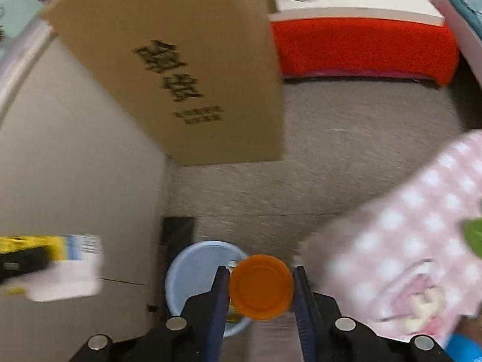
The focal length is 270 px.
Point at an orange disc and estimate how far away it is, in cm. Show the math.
Position in the image: (260, 284)
Edges: (261, 254), (261, 320)
Span in pixels = 320 - 254 = 66 px
Real span ≈ 3.1 cm
Distance from the camera = focal length × real span / span in pixels = 270 × 3.1 / 66 = 12.7 cm
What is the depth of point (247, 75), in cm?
58.8
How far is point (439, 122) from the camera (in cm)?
89.2
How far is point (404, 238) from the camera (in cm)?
15.7
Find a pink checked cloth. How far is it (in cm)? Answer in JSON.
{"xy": [396, 262], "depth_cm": 15.3}
